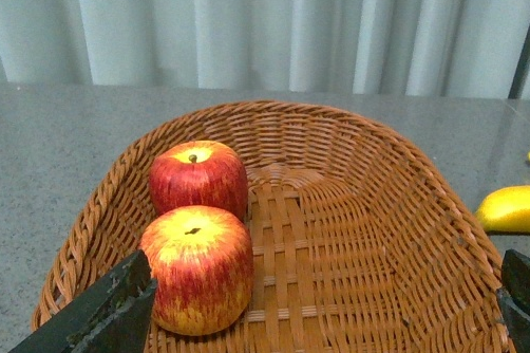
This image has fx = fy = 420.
Prompt: If the apple basket at (373, 315) were picked up and set down at the red-and-yellow apple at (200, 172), which way would it have moved across the image: left or right?
[a] left [b] right
Response: [a] left

Prompt: The gripper won't move. Which way, right or left in this image, does the curved banana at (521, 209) have to travel to get in line with it?
[a] right [b] left
Response: [b] left

Prompt: moving the gripper 60mm forward: do the fingertips end up past the apple basket at (373, 315)?
[a] Yes [b] No
Response: [b] No

Prompt: To put the red-and-yellow apple at the apple basket at (373, 315), which way in the frame must it move? Choose up or down.
[a] up [b] down
Response: [b] down

